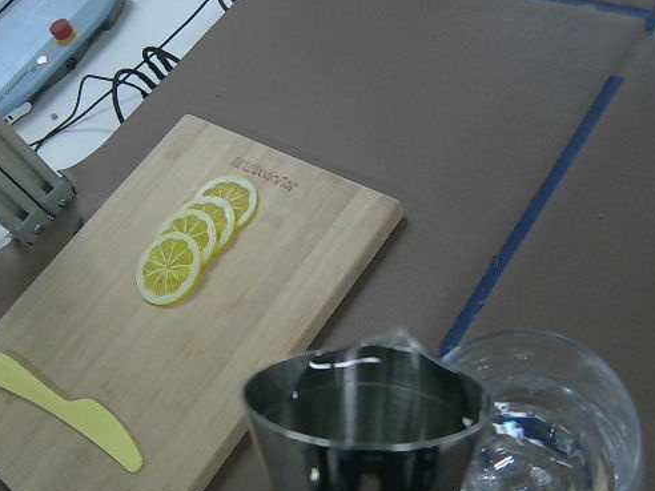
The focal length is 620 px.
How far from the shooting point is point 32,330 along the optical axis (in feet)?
1.594

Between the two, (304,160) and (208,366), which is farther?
(304,160)

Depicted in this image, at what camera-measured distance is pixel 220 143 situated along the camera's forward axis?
0.549 metres

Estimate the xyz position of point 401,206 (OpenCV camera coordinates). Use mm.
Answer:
(55, -29, 466)

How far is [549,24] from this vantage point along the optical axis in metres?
0.542

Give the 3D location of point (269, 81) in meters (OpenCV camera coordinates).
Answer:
(-0.055, -0.156, 0.598)

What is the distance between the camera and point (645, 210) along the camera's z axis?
16.69 inches

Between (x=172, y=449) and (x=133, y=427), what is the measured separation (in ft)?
0.116

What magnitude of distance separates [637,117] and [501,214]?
0.127m

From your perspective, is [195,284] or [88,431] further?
[195,284]

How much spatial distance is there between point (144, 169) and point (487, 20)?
13.12 inches

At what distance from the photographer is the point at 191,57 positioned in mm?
653

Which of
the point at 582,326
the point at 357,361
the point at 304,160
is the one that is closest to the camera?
the point at 357,361

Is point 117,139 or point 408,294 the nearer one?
point 408,294

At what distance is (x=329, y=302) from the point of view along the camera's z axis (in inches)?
17.11

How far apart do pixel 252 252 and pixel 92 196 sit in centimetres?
19.3

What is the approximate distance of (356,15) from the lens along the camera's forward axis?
61.9cm

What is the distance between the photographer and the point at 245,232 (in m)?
0.485

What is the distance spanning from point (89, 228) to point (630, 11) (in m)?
0.489

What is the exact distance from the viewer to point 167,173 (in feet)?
1.786

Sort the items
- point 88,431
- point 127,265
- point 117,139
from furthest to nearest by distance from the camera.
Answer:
point 117,139 → point 127,265 → point 88,431

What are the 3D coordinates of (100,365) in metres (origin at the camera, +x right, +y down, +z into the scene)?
(-0.168, 0.089, 0.451)

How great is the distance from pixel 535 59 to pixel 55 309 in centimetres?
44.3
